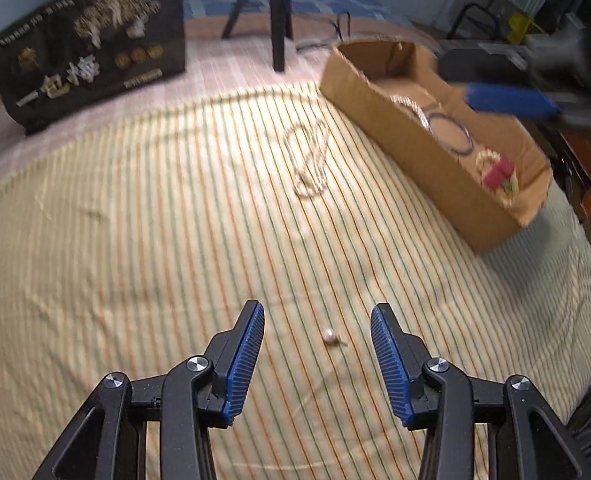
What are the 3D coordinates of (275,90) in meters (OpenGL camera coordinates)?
(-0.023, 0.160, -0.282)

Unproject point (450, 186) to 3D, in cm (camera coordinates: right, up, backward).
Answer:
(13.4, 4.6, -22.3)

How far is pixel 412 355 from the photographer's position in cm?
7.9

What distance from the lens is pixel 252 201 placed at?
225 mm

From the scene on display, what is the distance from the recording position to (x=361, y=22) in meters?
0.458

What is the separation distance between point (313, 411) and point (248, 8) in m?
0.669

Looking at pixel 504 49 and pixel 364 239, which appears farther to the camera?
pixel 364 239

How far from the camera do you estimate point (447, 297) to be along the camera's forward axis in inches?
8.55

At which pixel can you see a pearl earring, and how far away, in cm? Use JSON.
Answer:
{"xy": [331, 338], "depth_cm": 18.7}

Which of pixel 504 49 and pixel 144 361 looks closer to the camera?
pixel 504 49

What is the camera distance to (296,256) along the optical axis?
0.690 ft

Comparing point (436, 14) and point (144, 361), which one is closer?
point (144, 361)

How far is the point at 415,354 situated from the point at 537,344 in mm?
256

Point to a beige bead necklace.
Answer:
(309, 161)

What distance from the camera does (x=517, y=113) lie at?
0.123m

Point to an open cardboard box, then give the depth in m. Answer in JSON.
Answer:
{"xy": [411, 161], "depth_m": 0.246}

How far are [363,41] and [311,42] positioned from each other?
13.8 centimetres

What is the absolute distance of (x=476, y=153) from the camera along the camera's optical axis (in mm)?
302

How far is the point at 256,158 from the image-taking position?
0.807ft

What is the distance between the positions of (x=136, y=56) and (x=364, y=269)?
1.066 ft

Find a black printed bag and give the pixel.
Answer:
(88, 51)
